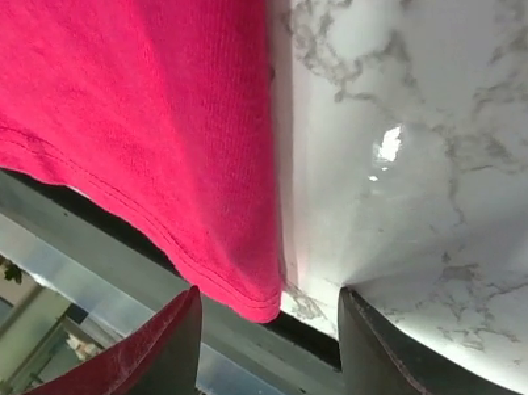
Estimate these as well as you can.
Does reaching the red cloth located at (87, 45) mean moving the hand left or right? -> left
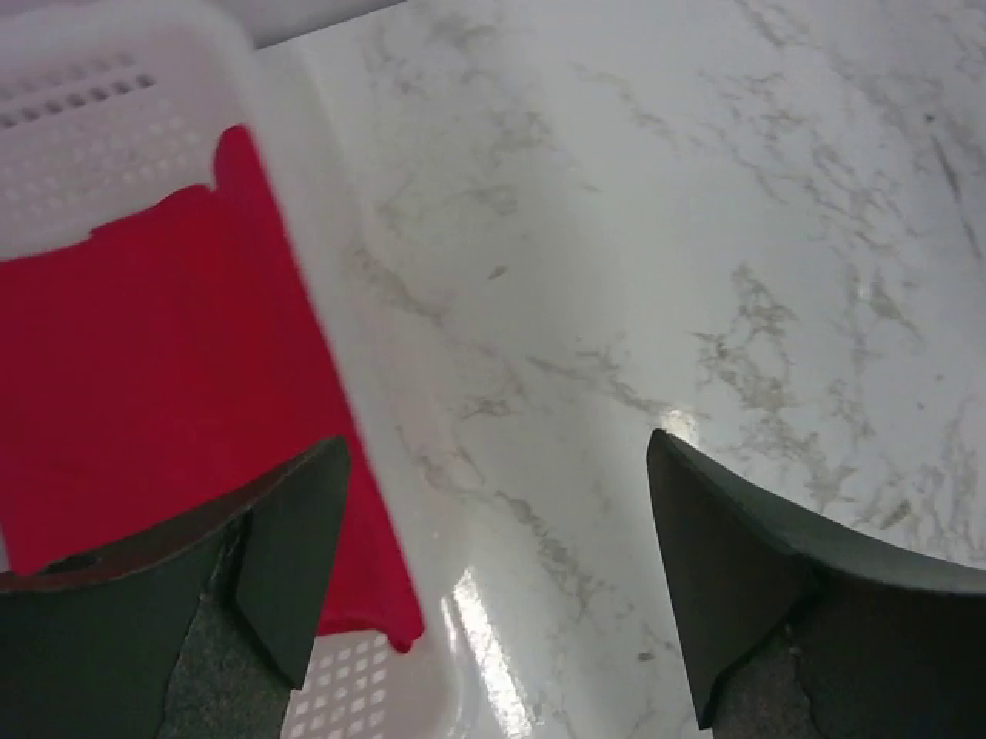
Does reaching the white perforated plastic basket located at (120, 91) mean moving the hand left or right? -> left
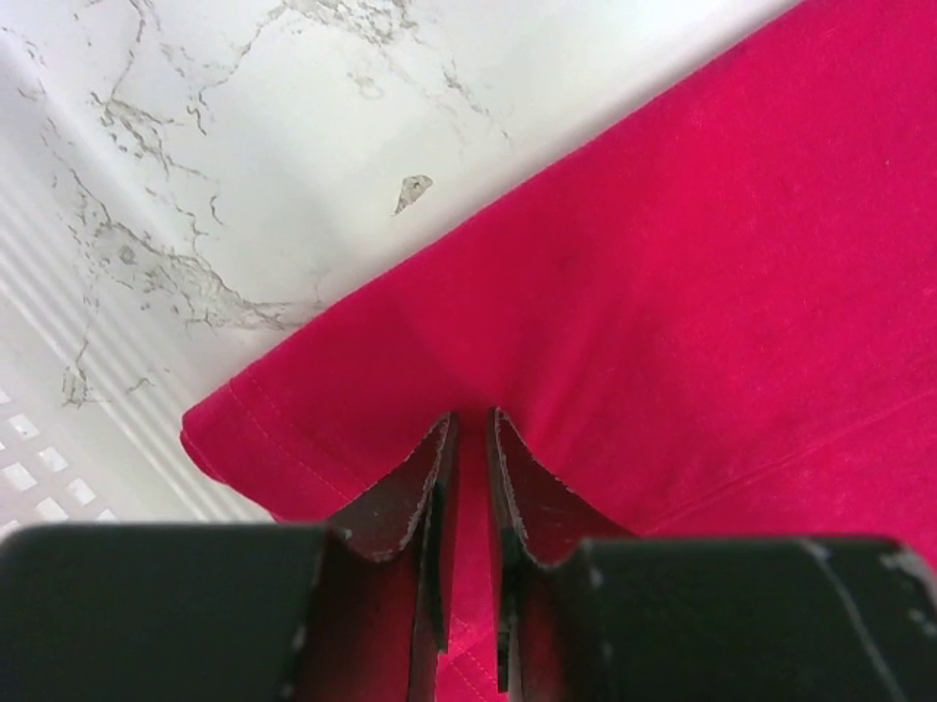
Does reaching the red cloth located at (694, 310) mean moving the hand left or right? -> right
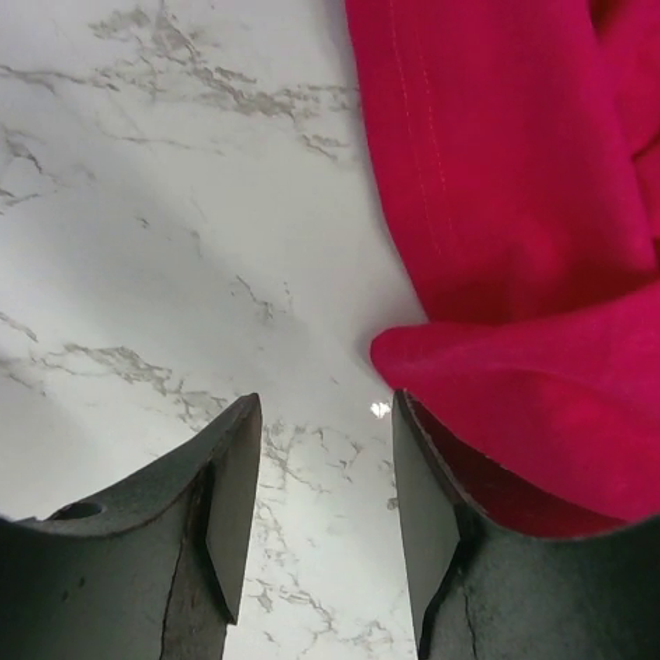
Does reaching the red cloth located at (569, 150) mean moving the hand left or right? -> right
